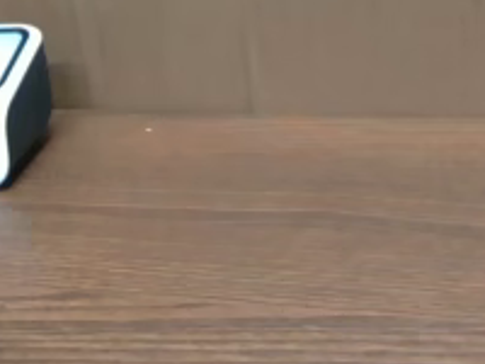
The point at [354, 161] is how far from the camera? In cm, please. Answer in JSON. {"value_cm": 56.6}
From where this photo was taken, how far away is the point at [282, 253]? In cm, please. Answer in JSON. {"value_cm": 46.8}
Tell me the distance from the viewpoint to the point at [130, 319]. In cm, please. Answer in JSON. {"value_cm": 42.6}
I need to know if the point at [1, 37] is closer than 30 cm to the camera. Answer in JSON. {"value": false}
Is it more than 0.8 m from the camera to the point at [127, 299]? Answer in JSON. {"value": false}
